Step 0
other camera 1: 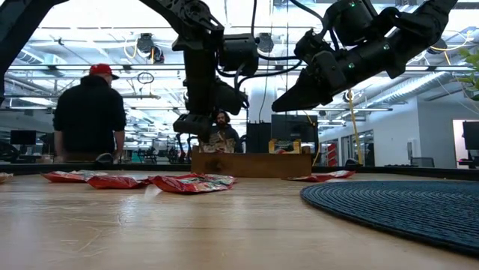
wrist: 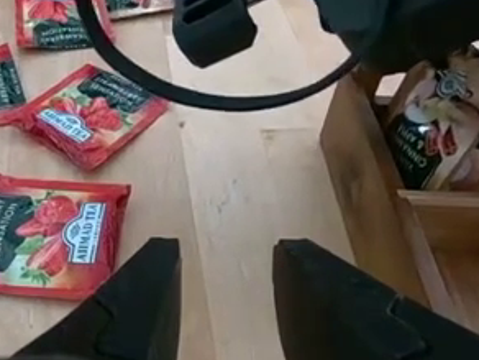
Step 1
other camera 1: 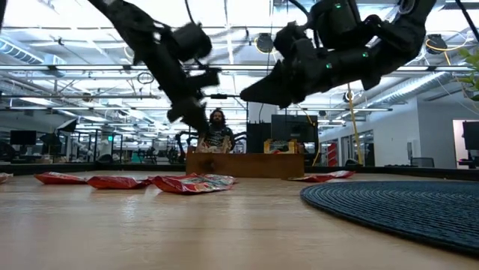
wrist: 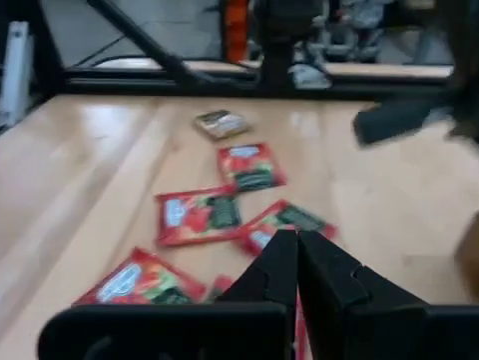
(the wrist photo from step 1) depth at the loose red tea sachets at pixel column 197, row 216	0.293 m
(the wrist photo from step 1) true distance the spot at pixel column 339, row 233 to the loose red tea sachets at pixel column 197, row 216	0.128 m
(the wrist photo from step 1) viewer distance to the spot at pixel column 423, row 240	0.267 m
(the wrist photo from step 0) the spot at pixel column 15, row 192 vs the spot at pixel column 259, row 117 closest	the spot at pixel column 15, row 192
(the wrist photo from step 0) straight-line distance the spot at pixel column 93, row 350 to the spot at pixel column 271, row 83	0.296 m
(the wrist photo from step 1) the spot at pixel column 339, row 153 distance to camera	0.379 m
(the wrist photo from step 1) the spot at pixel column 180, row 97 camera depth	0.523 m
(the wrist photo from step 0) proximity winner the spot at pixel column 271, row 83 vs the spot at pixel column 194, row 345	the spot at pixel column 194, row 345
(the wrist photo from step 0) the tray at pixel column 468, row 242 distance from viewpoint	0.251 m
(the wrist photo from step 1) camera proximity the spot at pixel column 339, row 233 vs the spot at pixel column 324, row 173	the spot at pixel column 339, row 233
